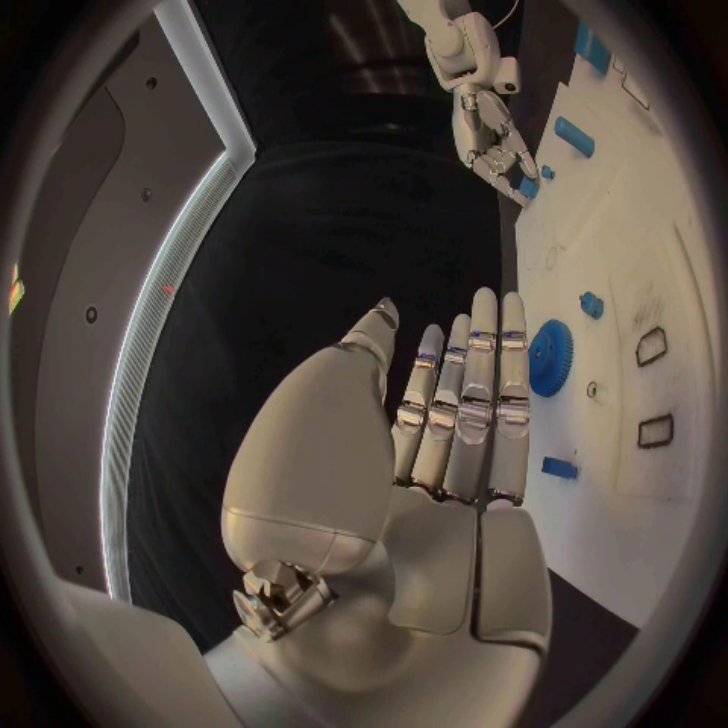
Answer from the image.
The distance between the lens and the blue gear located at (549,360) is 0.15 m.
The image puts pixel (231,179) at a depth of 0.93 m.
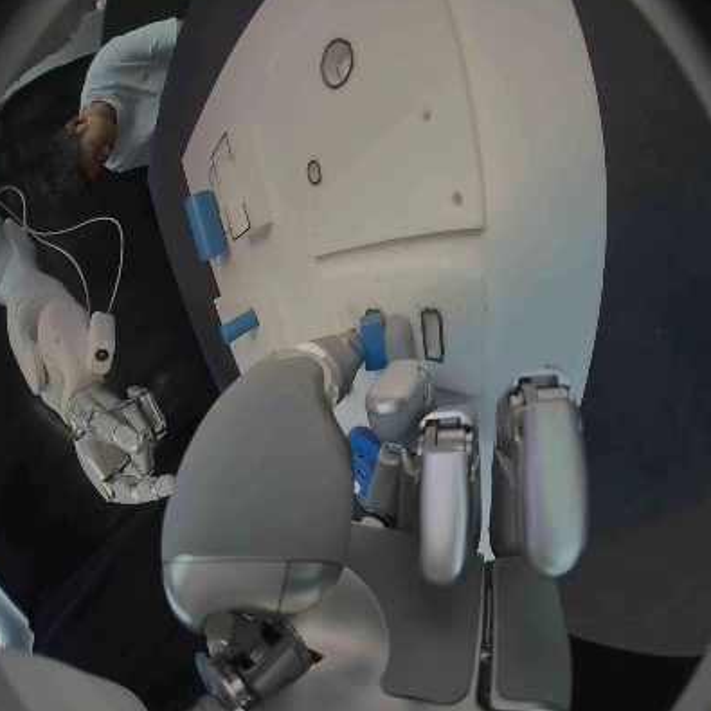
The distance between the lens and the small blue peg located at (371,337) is 0.14 m.
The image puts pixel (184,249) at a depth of 0.37 m.
